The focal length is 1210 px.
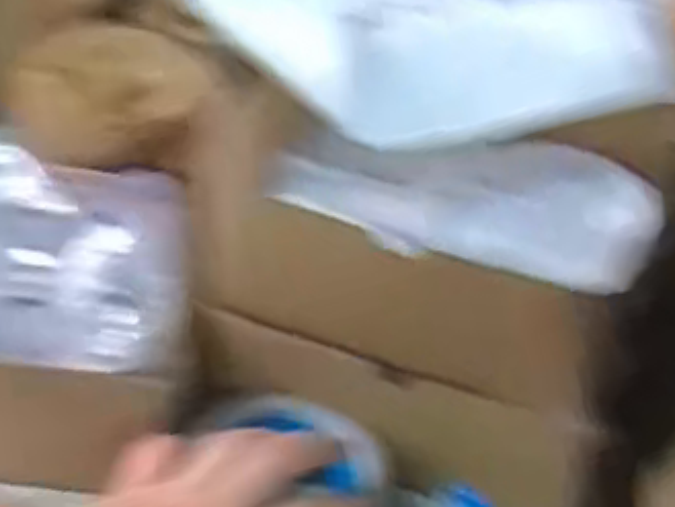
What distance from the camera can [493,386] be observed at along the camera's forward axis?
1.822 feet

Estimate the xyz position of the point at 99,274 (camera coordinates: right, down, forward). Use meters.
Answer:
(-0.113, 0.010, 0.579)

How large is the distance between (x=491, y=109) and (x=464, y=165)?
0.055 meters

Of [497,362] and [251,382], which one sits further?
[251,382]

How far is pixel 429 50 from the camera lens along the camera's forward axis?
24.55 inches

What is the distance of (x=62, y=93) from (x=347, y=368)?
262mm

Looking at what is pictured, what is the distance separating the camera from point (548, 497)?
1.942ft

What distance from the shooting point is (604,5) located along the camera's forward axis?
0.644 metres

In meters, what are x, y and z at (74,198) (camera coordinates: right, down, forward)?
(-0.135, -0.028, 0.627)

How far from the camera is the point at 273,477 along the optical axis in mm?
515

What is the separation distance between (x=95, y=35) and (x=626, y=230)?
337 millimetres

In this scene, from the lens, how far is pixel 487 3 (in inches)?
25.91

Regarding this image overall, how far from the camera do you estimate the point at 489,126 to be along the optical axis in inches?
23.20

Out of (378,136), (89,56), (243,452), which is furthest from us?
(89,56)

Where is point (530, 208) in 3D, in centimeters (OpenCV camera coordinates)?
(10.1, -2.4, 63.3)

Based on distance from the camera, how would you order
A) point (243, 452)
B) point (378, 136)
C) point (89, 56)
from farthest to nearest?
point (89, 56), point (378, 136), point (243, 452)

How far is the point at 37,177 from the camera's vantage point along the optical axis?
627mm

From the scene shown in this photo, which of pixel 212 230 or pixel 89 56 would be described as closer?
pixel 212 230

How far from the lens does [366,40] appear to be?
61.5 centimetres

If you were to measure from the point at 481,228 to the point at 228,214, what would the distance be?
13.0 centimetres

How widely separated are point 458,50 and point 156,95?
0.649 feet

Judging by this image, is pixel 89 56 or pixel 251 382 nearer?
pixel 251 382

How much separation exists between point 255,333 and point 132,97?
0.651ft
